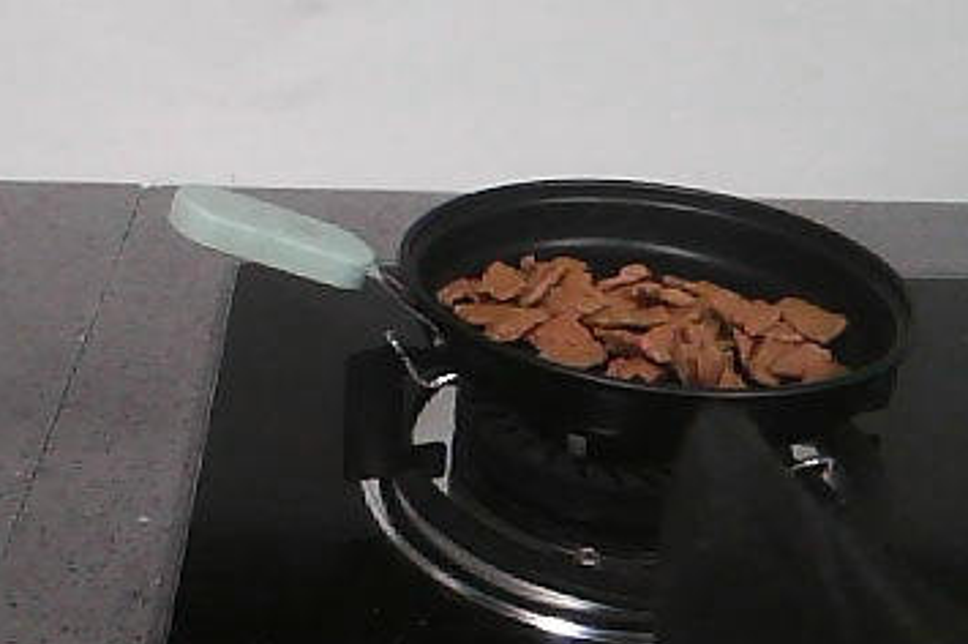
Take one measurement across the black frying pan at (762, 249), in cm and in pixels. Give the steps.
True span ≈ 18.6 cm
Edges: (291, 271), (905, 348)
Span in the image = √((905 - 291)² + (348 - 271)²) = 619 px
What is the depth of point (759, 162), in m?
0.727
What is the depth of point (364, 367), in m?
0.434
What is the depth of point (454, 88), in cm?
70.9
